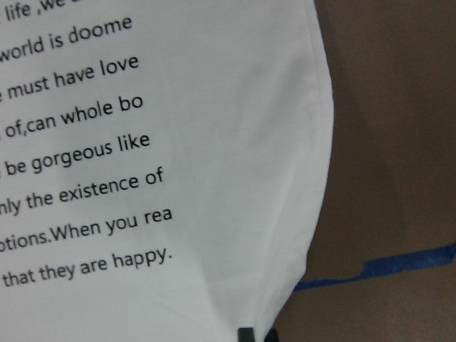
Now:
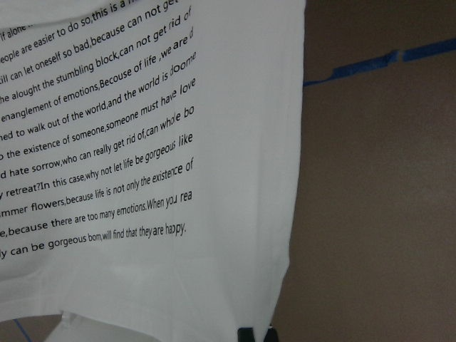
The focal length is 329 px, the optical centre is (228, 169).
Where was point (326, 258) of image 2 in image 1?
out of view
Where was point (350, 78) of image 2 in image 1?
[394, 278]
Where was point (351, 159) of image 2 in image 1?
out of view
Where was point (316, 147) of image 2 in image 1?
out of view
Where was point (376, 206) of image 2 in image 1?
out of view
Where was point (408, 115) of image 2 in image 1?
out of view
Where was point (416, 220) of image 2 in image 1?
out of view
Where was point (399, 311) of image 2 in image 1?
out of view
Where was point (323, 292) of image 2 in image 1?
out of view
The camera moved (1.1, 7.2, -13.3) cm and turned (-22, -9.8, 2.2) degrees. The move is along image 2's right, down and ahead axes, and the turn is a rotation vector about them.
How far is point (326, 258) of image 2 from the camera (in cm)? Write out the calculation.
Same point in image 1: out of view, so can't triangulate
Depth by eye ≈ 37.8 cm
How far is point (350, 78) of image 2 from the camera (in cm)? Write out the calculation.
Same point in image 1: (394, 278)
Lens distortion: small
Corrected for the turn = (394, 278) rotated by (22, 9.8, -2.2) degrees = (464, 144)
Shift in x = 464 - 350 = 114 px
Pixels from centre = 464 - 228 = 236 px
Depth = (focal length * move right - pixels from centre * move ahead) / shift = (329 * 1.1 - 236 * (-13.3)) / 114 = (361.9 - (-3138.8)) / 114 = 3500.7 / 114 = 30.7 cm
